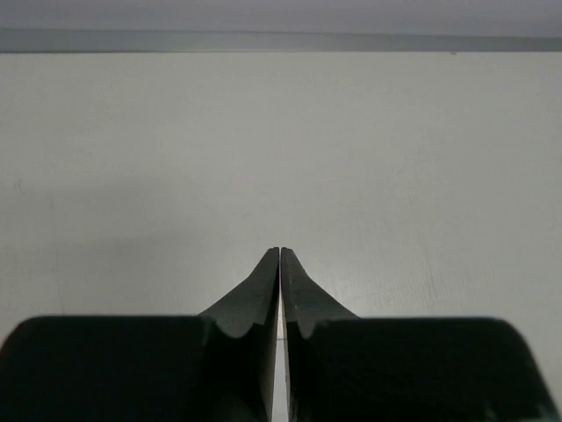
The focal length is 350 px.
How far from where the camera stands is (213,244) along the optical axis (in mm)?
303

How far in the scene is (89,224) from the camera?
0.281 meters

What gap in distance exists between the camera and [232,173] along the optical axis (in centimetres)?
32.1

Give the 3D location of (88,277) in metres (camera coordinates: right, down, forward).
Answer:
(-0.156, 0.049, 0.274)

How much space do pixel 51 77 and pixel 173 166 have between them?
13.0cm

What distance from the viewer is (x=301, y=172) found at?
1.111ft

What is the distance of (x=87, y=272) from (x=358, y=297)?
0.780 ft

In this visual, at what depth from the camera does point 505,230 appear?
389mm

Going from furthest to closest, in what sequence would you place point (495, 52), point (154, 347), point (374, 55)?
point (495, 52)
point (374, 55)
point (154, 347)

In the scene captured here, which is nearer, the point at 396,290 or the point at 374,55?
the point at 396,290

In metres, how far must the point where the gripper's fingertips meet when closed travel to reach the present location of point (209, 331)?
0.110

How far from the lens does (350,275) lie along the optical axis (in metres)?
0.330

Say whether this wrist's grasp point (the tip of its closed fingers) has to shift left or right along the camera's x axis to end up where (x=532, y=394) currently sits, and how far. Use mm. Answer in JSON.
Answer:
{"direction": "right", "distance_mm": 23}

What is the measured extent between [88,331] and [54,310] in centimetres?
28.6

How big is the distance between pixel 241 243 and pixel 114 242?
0.345 feet

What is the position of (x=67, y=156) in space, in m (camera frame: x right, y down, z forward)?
(-0.182, -0.050, 0.288)

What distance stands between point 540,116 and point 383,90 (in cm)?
22.7

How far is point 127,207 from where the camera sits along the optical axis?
0.292 m

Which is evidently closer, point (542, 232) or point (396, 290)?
point (396, 290)

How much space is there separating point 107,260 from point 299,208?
17.2 centimetres

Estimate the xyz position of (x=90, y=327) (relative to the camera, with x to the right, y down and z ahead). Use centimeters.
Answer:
(-1.9, 1.1, 3.3)

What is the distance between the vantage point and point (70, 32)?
31.7cm

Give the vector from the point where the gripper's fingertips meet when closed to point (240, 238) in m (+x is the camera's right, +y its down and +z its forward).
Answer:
(-0.037, 0.003, 0.161)

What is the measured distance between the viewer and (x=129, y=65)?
0.317m

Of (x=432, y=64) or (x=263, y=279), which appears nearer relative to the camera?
(x=263, y=279)

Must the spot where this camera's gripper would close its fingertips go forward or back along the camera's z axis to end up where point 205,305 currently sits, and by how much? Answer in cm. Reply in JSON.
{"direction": "forward", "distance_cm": 14.2}

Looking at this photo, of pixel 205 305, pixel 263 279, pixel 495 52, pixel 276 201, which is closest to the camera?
pixel 263 279
